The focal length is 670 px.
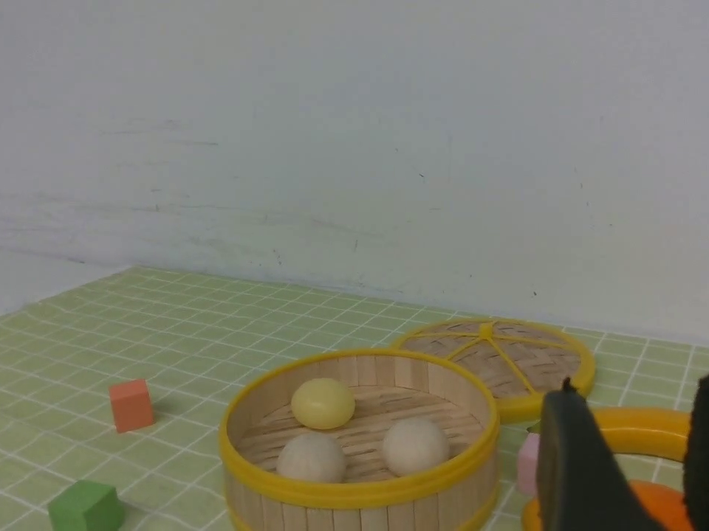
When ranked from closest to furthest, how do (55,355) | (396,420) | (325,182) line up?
(396,420) → (55,355) → (325,182)

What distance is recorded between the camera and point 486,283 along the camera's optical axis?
84.5 centimetres

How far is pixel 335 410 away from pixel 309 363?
0.228ft

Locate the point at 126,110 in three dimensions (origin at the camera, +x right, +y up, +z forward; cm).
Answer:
(-36.3, 24.7, 108.9)

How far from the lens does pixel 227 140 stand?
99.8 cm

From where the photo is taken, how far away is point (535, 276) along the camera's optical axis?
31.80 inches

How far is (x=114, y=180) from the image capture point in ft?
3.780

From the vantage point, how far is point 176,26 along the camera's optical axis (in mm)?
981

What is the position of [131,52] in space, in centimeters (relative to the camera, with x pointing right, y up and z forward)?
(-33.9, 32.4, 104.1)

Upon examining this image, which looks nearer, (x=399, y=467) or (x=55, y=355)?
(x=399, y=467)

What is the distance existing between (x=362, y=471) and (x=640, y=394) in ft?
0.980

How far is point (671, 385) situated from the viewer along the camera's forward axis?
2.118ft

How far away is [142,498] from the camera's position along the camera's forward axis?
53.6 centimetres

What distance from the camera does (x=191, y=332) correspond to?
0.861 meters

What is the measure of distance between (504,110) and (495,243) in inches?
6.30

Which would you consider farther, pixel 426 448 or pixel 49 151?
pixel 49 151

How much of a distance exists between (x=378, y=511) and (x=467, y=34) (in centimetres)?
55.3

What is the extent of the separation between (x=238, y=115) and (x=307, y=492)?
667 mm

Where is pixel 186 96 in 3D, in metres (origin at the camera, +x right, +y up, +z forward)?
(-0.250, 0.252, 1.013)

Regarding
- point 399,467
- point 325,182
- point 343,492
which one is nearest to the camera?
point 343,492

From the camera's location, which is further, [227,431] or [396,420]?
[396,420]

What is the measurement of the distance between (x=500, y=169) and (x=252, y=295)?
403 millimetres

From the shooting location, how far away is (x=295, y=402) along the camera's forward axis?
565mm
